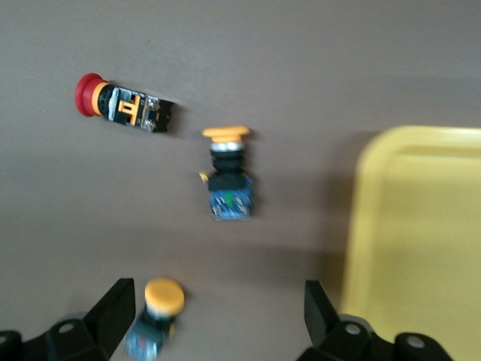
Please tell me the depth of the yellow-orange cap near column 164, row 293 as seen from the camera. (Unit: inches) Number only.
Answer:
11.2
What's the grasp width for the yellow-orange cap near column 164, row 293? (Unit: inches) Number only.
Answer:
1.5
